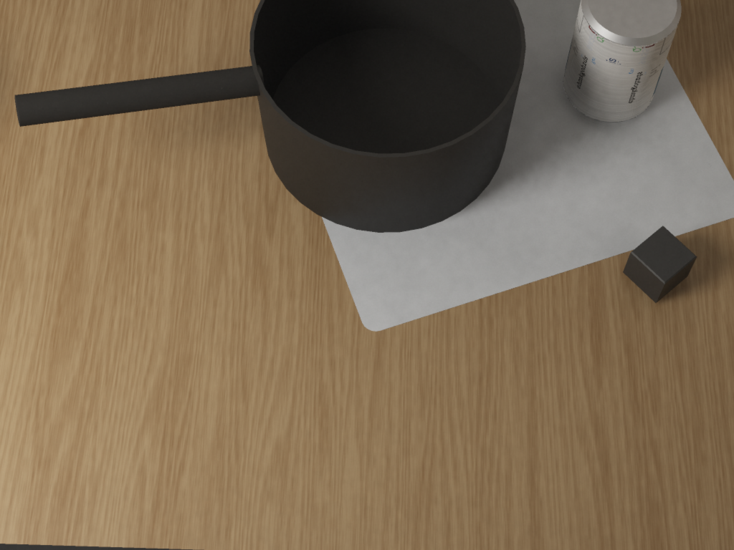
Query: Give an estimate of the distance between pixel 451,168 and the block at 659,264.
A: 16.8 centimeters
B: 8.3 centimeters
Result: A
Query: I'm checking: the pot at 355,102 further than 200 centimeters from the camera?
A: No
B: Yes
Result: A
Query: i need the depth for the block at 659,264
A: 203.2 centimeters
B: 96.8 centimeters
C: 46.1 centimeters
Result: B
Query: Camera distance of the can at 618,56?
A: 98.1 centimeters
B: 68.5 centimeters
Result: A
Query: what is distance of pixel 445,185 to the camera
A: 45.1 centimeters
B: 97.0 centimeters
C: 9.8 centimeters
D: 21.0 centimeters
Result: B
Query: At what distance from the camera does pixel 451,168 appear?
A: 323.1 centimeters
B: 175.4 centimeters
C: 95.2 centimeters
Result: C
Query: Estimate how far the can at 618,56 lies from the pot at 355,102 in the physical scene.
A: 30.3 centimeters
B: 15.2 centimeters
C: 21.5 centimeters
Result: C
